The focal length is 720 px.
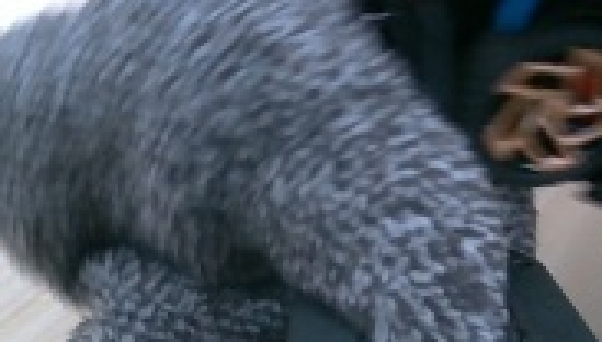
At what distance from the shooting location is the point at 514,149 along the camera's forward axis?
0.102 metres

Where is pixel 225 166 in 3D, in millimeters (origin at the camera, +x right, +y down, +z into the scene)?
(-9, 0, 90)

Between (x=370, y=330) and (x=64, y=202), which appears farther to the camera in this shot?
(x=64, y=202)

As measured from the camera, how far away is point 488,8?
0.102m

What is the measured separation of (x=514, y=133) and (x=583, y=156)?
1.2 cm

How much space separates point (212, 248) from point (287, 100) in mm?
22

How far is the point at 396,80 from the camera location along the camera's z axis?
0.087 m

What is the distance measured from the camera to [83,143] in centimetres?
9.7

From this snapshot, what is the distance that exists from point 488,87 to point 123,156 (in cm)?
4.8

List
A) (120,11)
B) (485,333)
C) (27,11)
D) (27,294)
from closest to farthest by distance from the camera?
(485,333) < (120,11) < (27,294) < (27,11)

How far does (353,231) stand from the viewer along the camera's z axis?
0.083 m

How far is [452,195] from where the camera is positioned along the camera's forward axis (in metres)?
0.082

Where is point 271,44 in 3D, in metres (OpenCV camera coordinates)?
(-0.003, -0.015, 0.089)

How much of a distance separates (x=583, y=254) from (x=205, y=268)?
0.490ft

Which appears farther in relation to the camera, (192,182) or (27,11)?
(27,11)

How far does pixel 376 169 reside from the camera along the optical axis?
0.276ft

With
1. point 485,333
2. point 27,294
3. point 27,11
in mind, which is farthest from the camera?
point 27,11

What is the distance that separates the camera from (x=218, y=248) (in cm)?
9.5

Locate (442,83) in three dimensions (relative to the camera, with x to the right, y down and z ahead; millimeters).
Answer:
(17, -10, 88)

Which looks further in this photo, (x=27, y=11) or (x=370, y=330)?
(x=27, y=11)

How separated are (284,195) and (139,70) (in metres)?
0.025

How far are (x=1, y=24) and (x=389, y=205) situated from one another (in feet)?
0.736

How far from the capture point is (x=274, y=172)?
88mm
